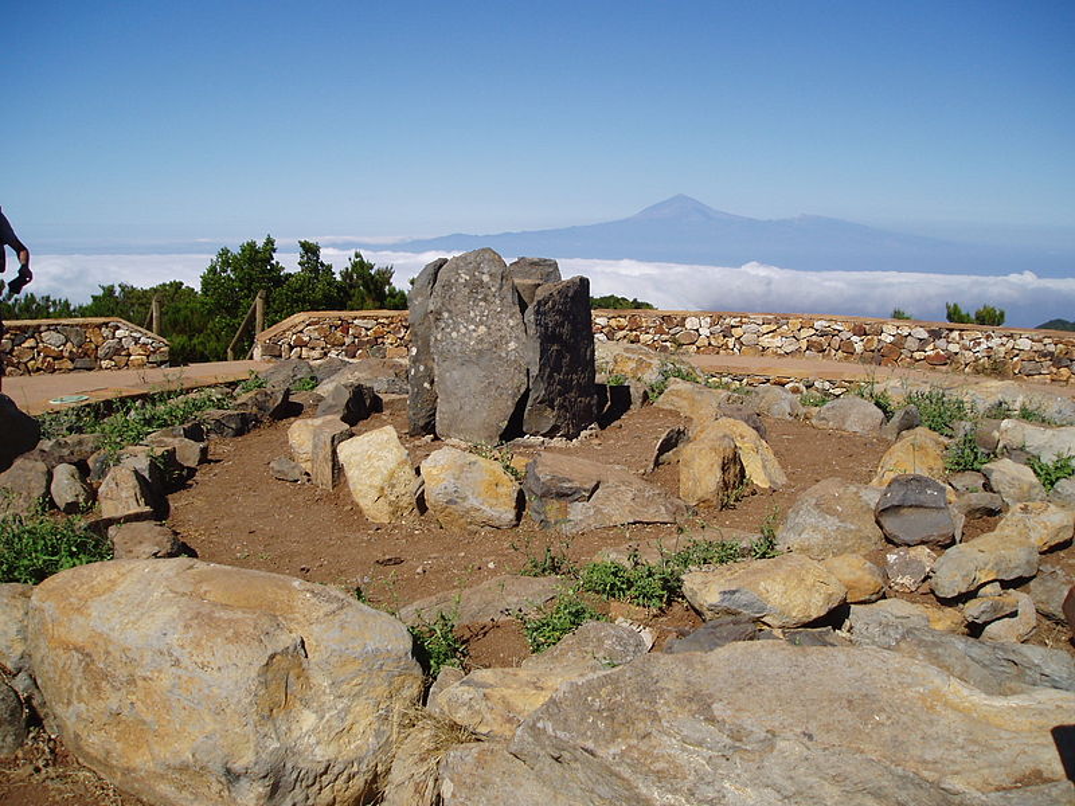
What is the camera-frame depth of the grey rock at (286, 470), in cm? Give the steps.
Edges: (268, 467), (309, 476)
Physical size across the line of sight ≈ 37.7 cm
Size in pixels = √((309 − 268)² + (476 − 467)²) = 42 px
Focal length ≈ 910 px
Distance = focal length × physical size / size in pixels = 910 × 37.7 / 42 = 816.8 cm
